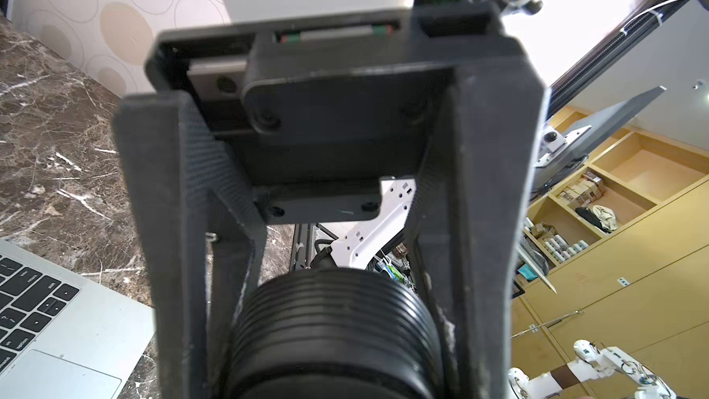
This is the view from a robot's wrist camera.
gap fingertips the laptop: 13.3 inches
